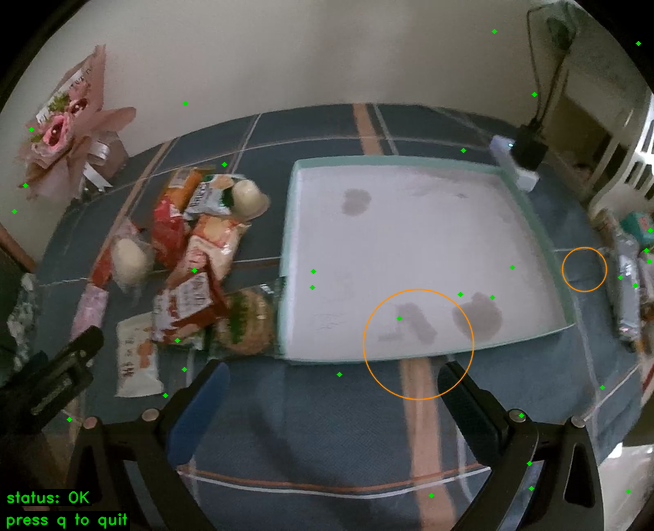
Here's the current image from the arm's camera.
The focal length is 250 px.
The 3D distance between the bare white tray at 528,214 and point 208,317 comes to 366 mm.
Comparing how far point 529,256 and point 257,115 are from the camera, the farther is point 257,115.
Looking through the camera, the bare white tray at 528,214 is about 233 mm away.
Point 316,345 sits 203 mm from the camera.
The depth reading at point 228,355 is 203 mm.
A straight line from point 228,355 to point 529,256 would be 344 mm long.
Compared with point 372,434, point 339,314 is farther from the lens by 47 mm.
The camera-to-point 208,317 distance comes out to 177 mm.
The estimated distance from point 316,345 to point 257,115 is 483 mm.
